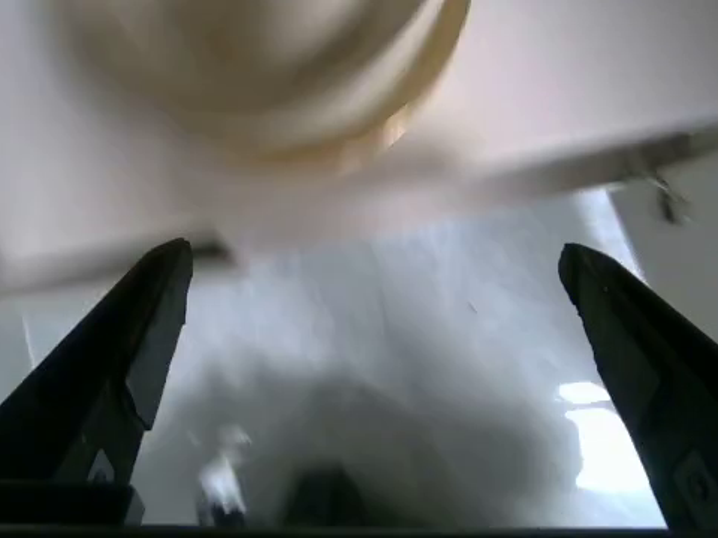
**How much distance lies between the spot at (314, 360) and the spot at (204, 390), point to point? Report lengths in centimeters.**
16.6

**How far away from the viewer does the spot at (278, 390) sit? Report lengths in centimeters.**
65.7

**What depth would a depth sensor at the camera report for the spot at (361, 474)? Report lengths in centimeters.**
64.6

